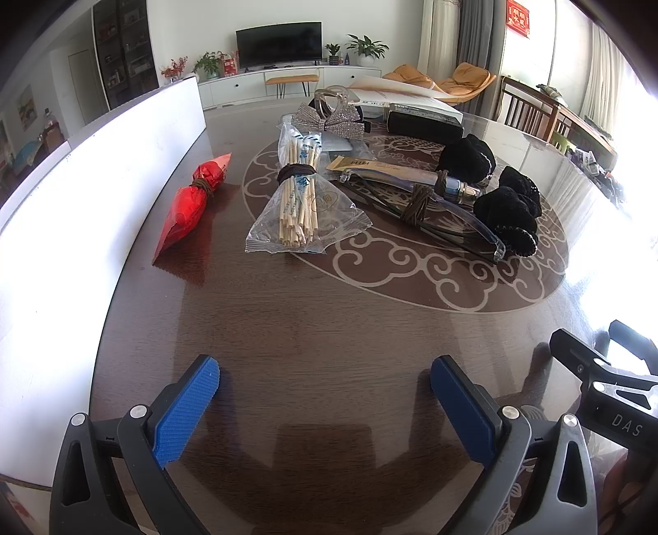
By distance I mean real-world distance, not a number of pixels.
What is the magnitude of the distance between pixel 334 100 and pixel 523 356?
0.969 feet

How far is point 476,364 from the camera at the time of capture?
0.111 m

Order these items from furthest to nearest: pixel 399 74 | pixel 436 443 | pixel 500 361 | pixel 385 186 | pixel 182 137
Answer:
pixel 399 74, pixel 182 137, pixel 385 186, pixel 500 361, pixel 436 443

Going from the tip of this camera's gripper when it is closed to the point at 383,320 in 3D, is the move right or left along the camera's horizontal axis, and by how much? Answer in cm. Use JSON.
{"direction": "right", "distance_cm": 3.2}

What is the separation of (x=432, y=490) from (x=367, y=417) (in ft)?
0.161

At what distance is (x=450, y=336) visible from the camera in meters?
0.122

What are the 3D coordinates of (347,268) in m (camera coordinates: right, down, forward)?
(0.015, -0.010, 0.149)

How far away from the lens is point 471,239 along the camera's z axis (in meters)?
0.165

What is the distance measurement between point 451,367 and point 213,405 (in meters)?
0.108

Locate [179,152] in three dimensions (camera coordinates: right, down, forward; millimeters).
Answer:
(-180, -167, 249)

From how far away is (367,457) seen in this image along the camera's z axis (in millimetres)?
89

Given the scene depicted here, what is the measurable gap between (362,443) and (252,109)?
1.686 feet

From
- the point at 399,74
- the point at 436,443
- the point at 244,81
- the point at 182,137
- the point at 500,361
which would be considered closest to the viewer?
the point at 436,443

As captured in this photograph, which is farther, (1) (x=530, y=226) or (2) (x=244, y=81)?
(2) (x=244, y=81)

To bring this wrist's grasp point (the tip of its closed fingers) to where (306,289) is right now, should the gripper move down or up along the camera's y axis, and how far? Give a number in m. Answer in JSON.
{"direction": "up", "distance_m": 0.033}

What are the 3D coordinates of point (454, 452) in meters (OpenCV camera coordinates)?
(0.061, 0.077, 0.087)

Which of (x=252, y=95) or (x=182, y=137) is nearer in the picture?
(x=182, y=137)

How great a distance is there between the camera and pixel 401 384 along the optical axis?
10.8 cm

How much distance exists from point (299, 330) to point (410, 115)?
0.988 feet

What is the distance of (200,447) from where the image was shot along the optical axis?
90 mm

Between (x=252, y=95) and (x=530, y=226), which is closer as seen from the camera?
(x=530, y=226)

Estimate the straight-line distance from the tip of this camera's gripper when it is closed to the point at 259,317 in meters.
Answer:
0.038

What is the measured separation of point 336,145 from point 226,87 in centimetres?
276.2

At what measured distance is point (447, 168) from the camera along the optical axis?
0.193 m

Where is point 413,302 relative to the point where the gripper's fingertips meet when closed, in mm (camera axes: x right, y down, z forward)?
(51, -25, 4)

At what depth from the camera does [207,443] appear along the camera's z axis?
3.59 inches

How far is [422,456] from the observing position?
8.8 centimetres
